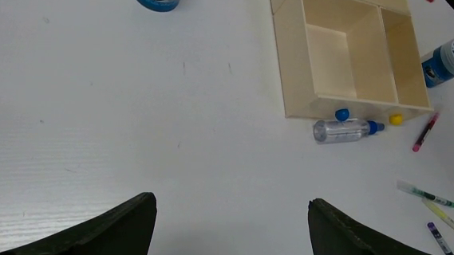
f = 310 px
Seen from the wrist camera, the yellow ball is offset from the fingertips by 9.5 in right.
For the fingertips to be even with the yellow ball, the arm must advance 11.3 in.
